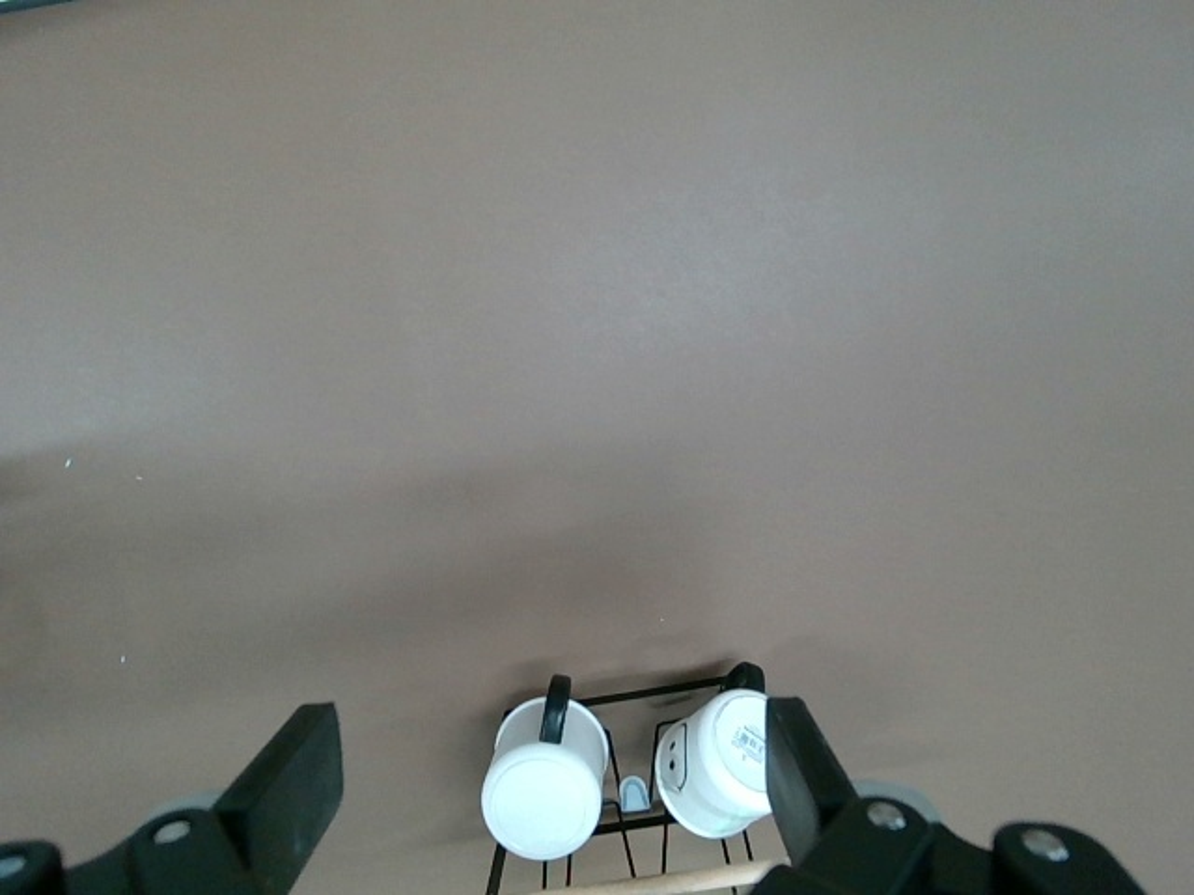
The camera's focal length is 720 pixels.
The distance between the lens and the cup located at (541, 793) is 52.0 centimeters.
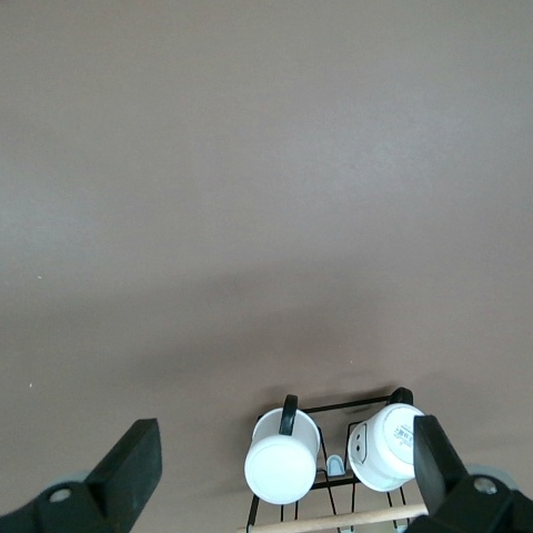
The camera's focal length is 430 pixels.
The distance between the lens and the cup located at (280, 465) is 52.1 centimeters.
